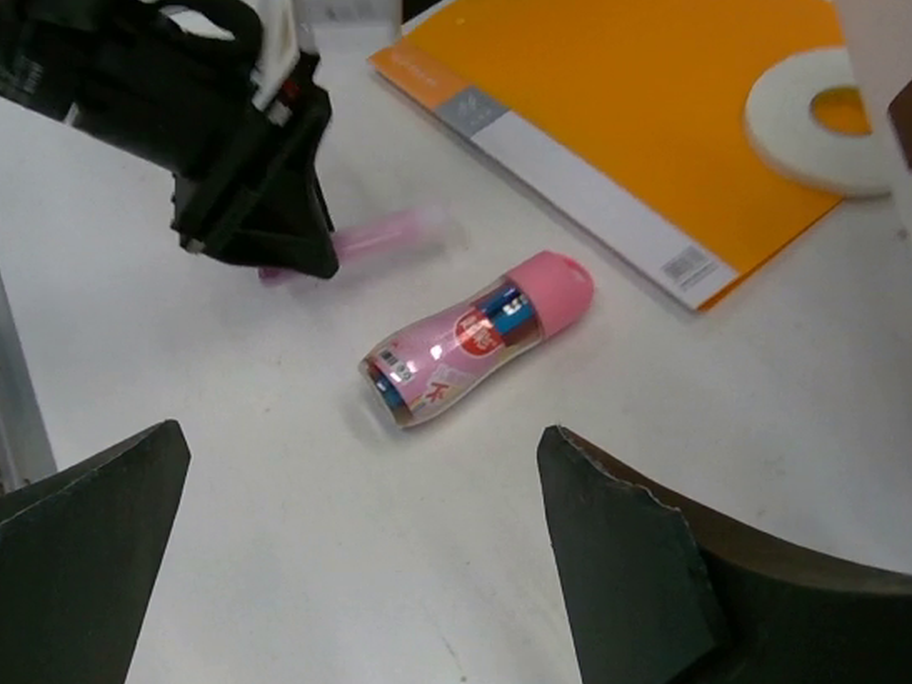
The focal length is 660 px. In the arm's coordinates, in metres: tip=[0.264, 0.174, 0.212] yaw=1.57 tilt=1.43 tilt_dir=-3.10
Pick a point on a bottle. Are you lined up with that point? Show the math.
Bottle: at (434, 359)
Spot straight below the gripper: (479, 604)
Error right in the image ≈ -0.010 m
Error up in the image ≈ 0.111 m
Image right, in the arm's axes = (cos(yaw), sin(yaw)) = (cos(1.57), sin(1.57)) = (0.001, 1.000)
Image up, in the arm's axes = (-sin(yaw), cos(yaw)) = (-1.000, 0.001)
Move = error right × image right + error up × image up = -0.010 × (0.001, 1.000) + 0.111 × (-1.000, 0.001) = (-0.111, -0.010) m
Goal = tip + move = (0.264, 0.174) + (-0.111, -0.010) = (0.153, 0.164) m
Length of the move = √((-0.111)² + (-0.010)²) = 0.111 m
Lined up (within 0.02 m)? 0.111 ≥ 0.02, so no
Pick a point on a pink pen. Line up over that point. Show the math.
Pink pen: at (405, 229)
Spot straight below the gripper: (479, 604)
Error right in the image ≈ -0.027 m
Error up in the image ≈ 0.215 m
Image right, in the arm's axes = (cos(yaw), sin(yaw)) = (cos(1.57), sin(1.57)) = (0.001, 1.000)
Image up, in the arm's axes = (-sin(yaw), cos(yaw)) = (-1.000, 0.001)
Move = error right × image right + error up × image up = -0.027 × (0.001, 1.000) + 0.215 × (-1.000, 0.001) = (-0.215, -0.027) m
Goal = tip + move = (0.264, 0.174) + (-0.215, -0.027) = (0.049, 0.147) m
Length of the move = √((-0.215)² + (-0.027)²) = 0.217 m
Lined up before the move (within 0.02 m)? 0.217 ≥ 0.02, so no
